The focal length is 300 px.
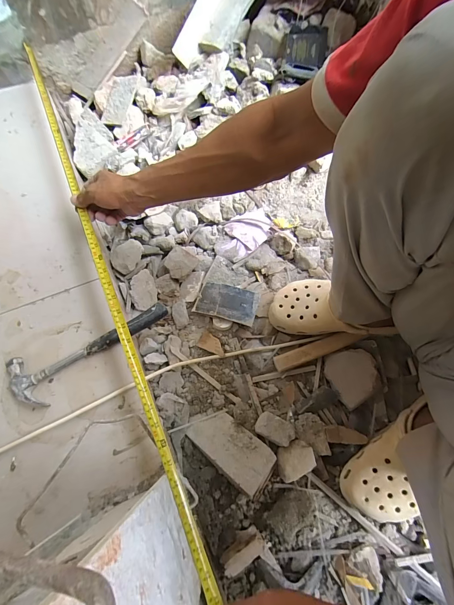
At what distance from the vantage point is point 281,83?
729mm

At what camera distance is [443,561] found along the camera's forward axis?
0.257 m

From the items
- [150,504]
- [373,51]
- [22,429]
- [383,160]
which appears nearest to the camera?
[383,160]

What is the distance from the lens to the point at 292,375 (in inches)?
22.26

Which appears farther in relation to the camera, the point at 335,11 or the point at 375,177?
the point at 335,11

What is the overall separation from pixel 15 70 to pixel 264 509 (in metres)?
1.108

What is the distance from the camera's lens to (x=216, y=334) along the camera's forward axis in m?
0.588

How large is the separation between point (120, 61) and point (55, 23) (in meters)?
0.159

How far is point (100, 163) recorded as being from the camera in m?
0.721

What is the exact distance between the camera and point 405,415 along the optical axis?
483 millimetres

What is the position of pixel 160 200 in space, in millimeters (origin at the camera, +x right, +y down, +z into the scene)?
(-105, -160, 469)

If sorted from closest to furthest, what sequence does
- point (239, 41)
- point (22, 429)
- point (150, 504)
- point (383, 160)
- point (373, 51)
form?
point (383, 160) → point (373, 51) → point (150, 504) → point (22, 429) → point (239, 41)

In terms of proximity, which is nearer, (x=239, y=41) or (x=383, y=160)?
(x=383, y=160)

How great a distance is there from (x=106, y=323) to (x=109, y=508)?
0.281 metres

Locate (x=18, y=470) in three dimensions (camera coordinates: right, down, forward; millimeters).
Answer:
(-315, 255, 452)

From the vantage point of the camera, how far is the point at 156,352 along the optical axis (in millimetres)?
572

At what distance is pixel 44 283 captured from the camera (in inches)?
22.01

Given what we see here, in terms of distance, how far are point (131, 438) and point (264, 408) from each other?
23.6cm

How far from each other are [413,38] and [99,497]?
58.8 centimetres

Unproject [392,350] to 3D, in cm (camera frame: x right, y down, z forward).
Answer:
(31.2, 9.0, 56.1)

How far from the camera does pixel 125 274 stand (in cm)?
63.7

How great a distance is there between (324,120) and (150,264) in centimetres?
45.4

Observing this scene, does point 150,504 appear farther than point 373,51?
Yes
